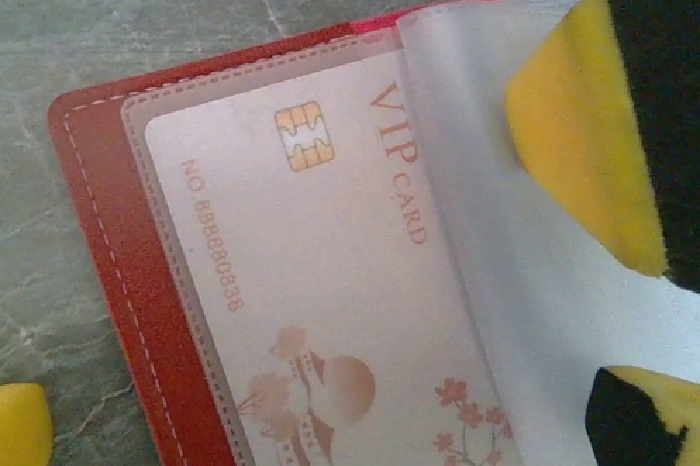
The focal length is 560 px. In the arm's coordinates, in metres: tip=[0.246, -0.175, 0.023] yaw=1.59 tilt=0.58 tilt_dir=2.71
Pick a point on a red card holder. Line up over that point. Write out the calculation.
Red card holder: pixel (155, 330)
Spot straight below the gripper: (305, 383)
Error right in the image ≈ -0.026 m
Error up in the image ≈ 0.011 m
Image right, in the arm's axes = (cos(yaw), sin(yaw)) = (cos(1.59), sin(1.59)) = (-0.019, 1.000)
Image up, in the arm's axes = (-sin(yaw), cos(yaw)) = (-1.000, -0.019)
Move = error right × image right + error up × image up = -0.026 × (-0.019, 1.000) + 0.011 × (-1.000, -0.019) = (-0.011, -0.026) m
New position = tip + move = (0.246, -0.175) + (-0.011, -0.026) = (0.235, -0.201) m
Distance to move = √((-0.011)² + (-0.026)²) = 0.028 m
Lined up before the move (within 0.02 m)? 0.028 ≥ 0.02, so no
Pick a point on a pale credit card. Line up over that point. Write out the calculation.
Pale credit card: pixel (293, 179)
Spot straight below the gripper: (305, 383)
Error right in the image ≈ -0.001 m
Error up in the image ≈ 0.038 m
Image right, in the arm's axes = (cos(yaw), sin(yaw)) = (cos(1.59), sin(1.59)) = (-0.019, 1.000)
Image up, in the arm's axes = (-sin(yaw), cos(yaw)) = (-1.000, -0.019)
Move = error right × image right + error up × image up = -0.001 × (-0.019, 1.000) + 0.038 × (-1.000, -0.019) = (-0.038, -0.002) m
New position = tip + move = (0.246, -0.175) + (-0.038, -0.002) = (0.208, -0.177) m
Distance to move = √((-0.038)² + (-0.002)²) = 0.038 m
Lined up before the move (within 0.02 m)? 0.038 ≥ 0.02, so no
